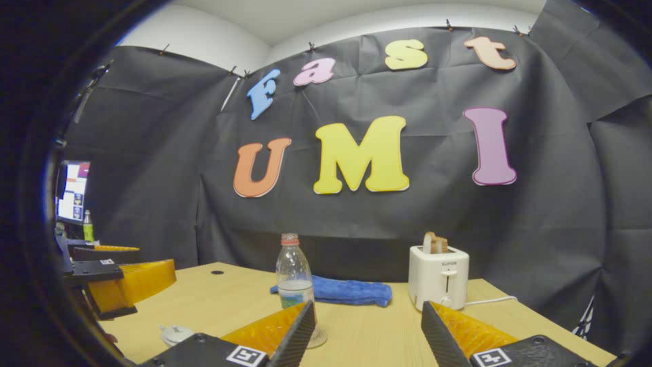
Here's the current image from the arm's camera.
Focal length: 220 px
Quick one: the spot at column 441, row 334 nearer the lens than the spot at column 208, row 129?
yes
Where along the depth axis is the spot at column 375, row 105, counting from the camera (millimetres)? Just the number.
755
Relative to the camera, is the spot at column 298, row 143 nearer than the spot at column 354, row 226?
no
